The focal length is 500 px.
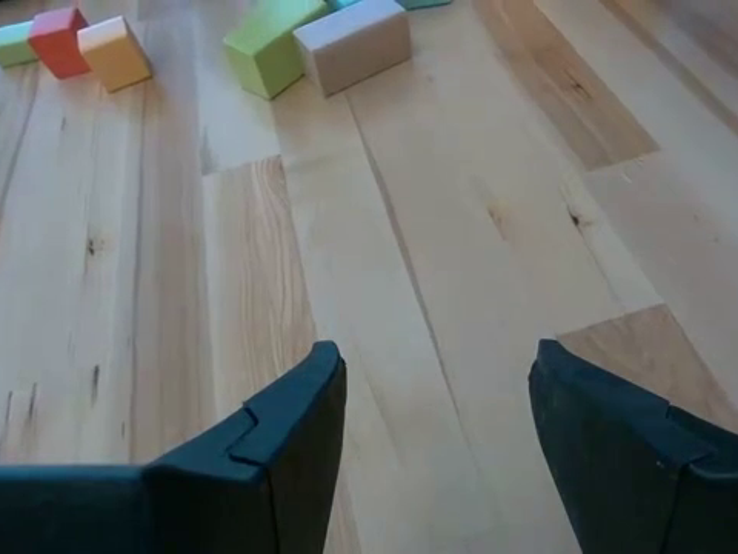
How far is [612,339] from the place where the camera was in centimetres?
18.1

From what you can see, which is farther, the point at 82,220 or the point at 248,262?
the point at 82,220

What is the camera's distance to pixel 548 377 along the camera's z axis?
91mm

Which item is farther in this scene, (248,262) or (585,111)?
(585,111)

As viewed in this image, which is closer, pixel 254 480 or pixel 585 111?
pixel 254 480

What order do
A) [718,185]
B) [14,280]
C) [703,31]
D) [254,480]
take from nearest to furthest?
[254,480]
[718,185]
[14,280]
[703,31]

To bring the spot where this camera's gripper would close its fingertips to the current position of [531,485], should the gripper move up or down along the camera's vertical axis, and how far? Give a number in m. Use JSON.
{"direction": "down", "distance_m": 0.048}

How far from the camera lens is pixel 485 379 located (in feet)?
0.594

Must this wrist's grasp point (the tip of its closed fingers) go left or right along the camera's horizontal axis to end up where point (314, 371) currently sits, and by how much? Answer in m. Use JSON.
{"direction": "left", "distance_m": 0.025}

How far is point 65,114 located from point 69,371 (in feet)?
0.647

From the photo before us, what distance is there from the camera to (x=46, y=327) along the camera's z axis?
0.230m

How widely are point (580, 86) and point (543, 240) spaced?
0.109 metres

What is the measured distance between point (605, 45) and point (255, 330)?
0.251 m

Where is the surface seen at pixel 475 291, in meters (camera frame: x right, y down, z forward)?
(0.044, 0.006, 0.203)

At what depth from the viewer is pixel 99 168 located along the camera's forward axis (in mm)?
290

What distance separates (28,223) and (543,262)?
0.265m

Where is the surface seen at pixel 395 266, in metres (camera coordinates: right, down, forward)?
(0.012, -0.004, 0.217)

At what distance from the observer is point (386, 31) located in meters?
0.281

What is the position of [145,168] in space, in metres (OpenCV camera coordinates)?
(-0.125, -0.061, 0.283)

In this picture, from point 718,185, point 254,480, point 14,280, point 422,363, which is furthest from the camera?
point 14,280

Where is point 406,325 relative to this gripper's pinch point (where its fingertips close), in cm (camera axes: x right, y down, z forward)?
(0.0, -0.1, 9.1)

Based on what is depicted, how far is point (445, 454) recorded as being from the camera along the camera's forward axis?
16.9 centimetres

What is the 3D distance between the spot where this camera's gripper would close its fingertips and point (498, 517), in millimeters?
77

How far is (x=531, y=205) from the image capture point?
22.4 cm

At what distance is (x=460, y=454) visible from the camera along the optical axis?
0.550ft

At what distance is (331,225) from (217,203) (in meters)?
0.064

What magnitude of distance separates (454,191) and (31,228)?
223mm
